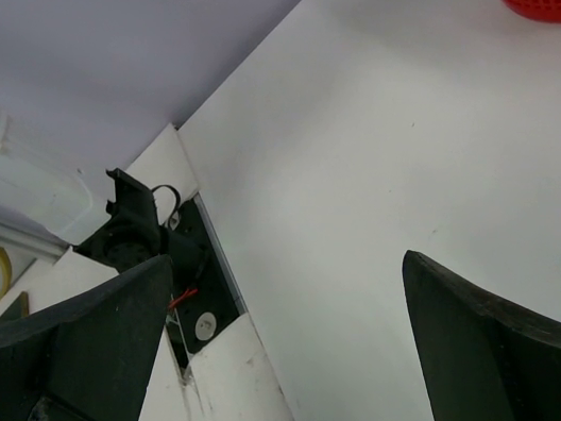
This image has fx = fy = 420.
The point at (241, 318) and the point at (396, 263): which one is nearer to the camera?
the point at (396, 263)
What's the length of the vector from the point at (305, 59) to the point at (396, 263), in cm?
32.9 cm
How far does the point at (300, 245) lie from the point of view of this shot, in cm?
42.4 cm
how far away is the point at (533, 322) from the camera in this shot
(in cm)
8.2 cm
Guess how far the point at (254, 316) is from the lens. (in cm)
42.0 cm
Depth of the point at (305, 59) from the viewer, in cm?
55.7 cm
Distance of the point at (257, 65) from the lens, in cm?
62.3 cm
